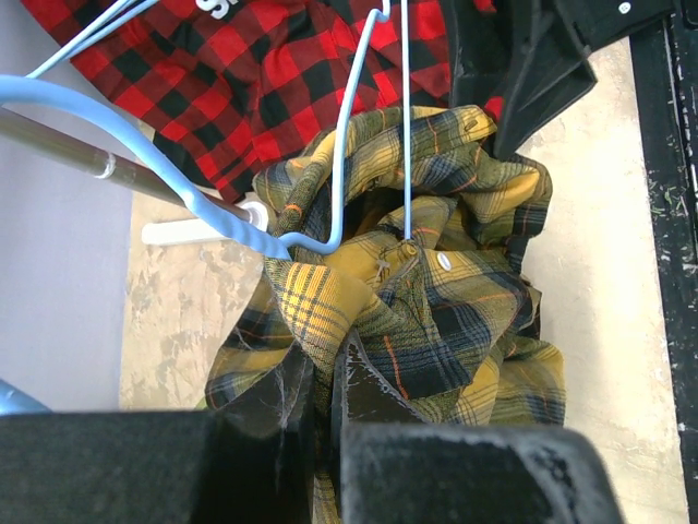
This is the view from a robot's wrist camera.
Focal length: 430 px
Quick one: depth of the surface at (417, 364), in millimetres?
About 171 millimetres.

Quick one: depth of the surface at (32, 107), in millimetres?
About 537 millimetres.

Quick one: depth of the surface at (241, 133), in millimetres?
About 609 millimetres.

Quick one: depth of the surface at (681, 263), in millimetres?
About 431 millimetres.

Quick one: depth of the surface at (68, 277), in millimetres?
About 572 millimetres.

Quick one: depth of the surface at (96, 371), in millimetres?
About 600 millimetres.

